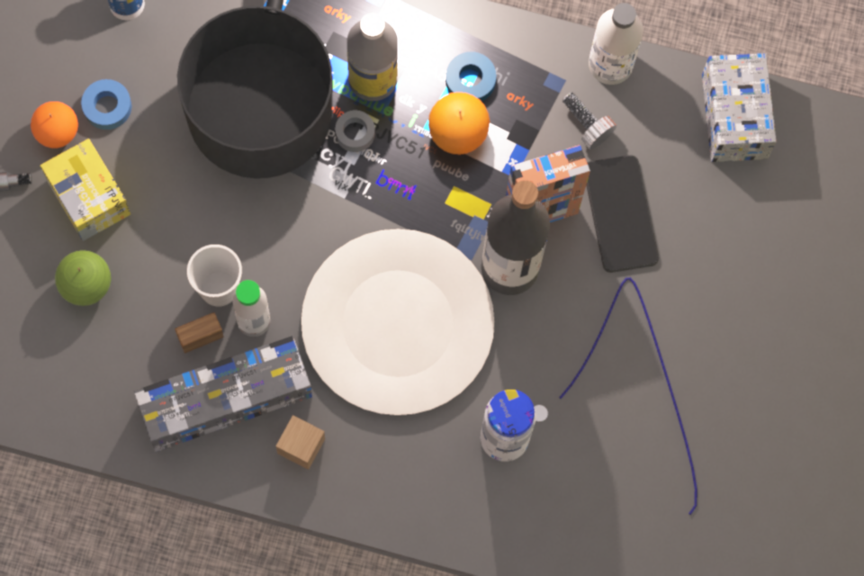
Q1. What depth does the camera see pixel <113, 3> at? Roughly is fine. Tell me briefly.
A1. Looks like 2.9 metres.

Q2. i need the depth for the cup at <215, 274>
Roughly is fine. Tell me briefly.
A2. 2.8 metres from the camera.

Q3. How far do you reckon the pot at <256, 90> is from the cup at <215, 274>? Roughly is fine. Tell me briefly.
A3. 0.3 metres or so.

